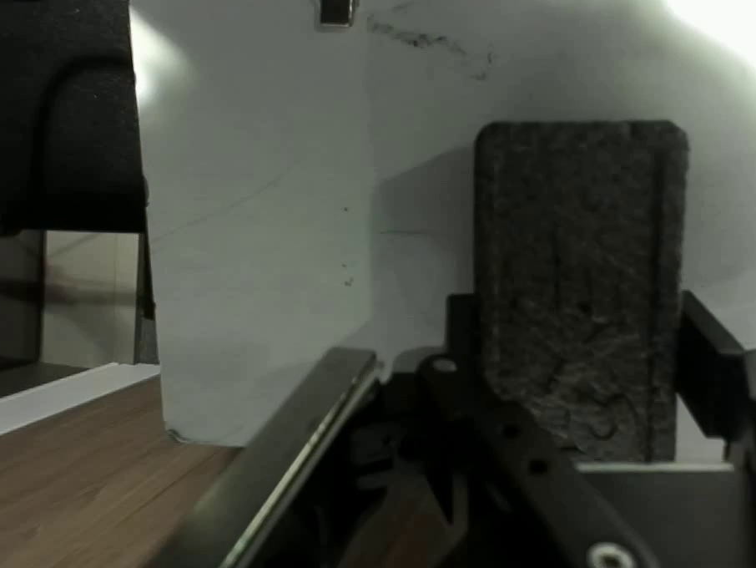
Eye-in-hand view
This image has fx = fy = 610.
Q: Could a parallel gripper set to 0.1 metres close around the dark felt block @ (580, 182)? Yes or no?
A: Yes
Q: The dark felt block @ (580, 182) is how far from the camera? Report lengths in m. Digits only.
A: 0.149
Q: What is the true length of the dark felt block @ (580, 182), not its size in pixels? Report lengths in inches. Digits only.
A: 3.2
